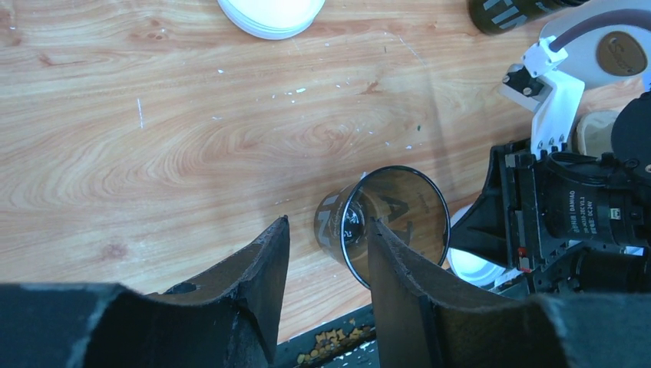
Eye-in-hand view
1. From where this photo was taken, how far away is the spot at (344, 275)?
31.1cm.
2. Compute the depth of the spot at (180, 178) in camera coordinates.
26.0cm.
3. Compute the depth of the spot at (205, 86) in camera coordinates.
27.0cm.
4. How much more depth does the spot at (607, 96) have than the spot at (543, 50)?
27.4cm.
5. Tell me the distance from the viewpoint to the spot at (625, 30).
34.9cm.
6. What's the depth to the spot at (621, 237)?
20.6cm.
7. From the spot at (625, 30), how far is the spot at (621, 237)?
27.7cm.
